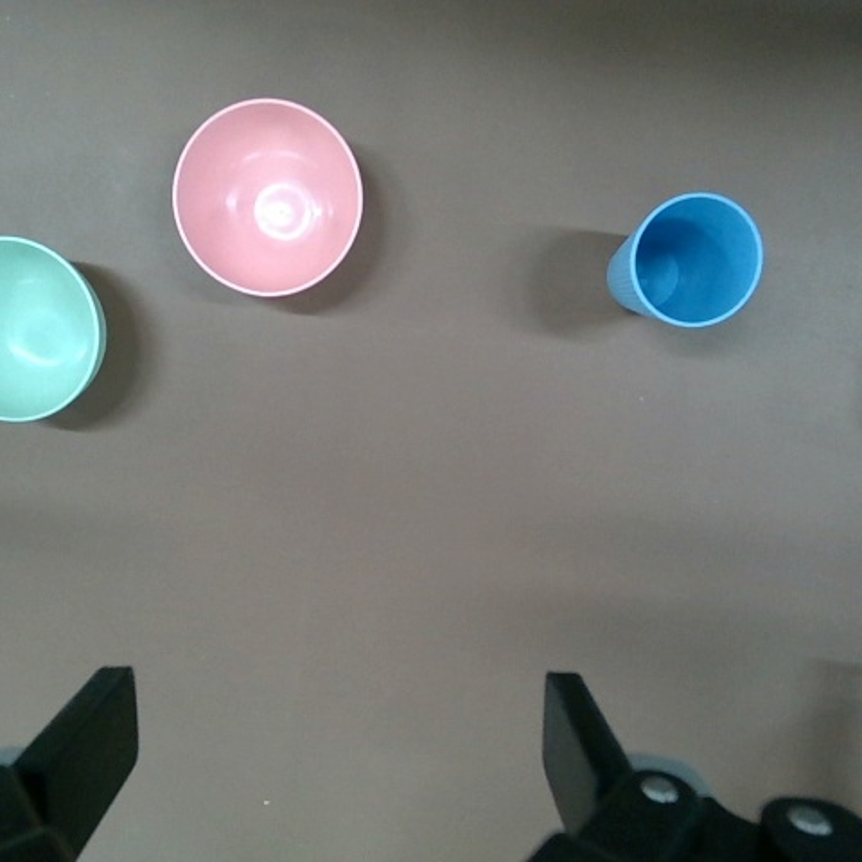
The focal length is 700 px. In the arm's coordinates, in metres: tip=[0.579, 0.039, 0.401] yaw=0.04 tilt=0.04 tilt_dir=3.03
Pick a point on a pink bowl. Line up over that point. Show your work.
Pink bowl: pixel (266, 184)
Spot straight below the gripper: (395, 455)
Offset right in the image ≈ -0.094 m
Offset up in the image ≈ 0.207 m
Image right, in the arm's axes = (cos(yaw), sin(yaw)) = (cos(0.04), sin(0.04)) = (0.999, 0.040)
Image up, in the arm's axes = (-sin(yaw), cos(yaw)) = (-0.040, 0.999)
Move = offset right · image right + offset up · image up = -0.094 · (0.999, 0.040) + 0.207 · (-0.040, 0.999) = (-0.102, 0.203) m
Target = tip + move = (0.579, 0.039) + (-0.102, 0.203) = (0.477, 0.242) m
Distance to move = √((-0.102)² + 0.203²) = 0.227 m
Lined up before the move (within 0.02 m)? 0.227 ≥ 0.02, so no
